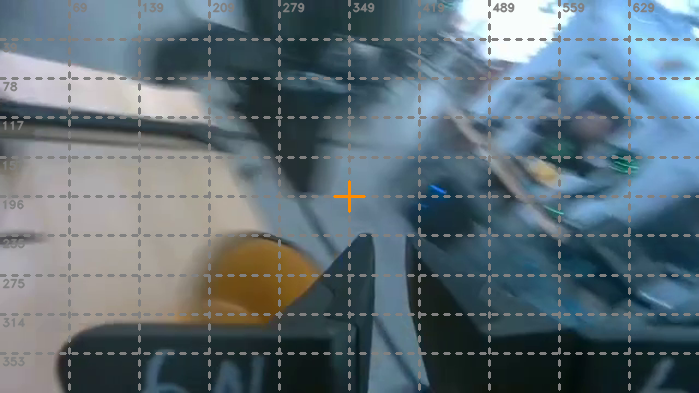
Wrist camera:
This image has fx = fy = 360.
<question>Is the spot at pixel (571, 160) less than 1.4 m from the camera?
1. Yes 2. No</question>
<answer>2</answer>
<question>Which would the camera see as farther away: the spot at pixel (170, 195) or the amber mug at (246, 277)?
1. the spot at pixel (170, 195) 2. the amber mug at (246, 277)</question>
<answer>1</answer>
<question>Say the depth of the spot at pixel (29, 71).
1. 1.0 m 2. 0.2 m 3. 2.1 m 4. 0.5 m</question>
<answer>4</answer>
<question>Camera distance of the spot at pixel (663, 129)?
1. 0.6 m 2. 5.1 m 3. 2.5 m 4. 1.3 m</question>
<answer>3</answer>
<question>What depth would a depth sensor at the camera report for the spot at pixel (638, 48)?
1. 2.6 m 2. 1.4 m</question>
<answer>1</answer>
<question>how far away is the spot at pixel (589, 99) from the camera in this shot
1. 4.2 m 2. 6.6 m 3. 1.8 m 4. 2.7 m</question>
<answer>4</answer>
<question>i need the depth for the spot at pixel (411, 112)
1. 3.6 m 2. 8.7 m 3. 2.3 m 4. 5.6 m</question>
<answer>1</answer>
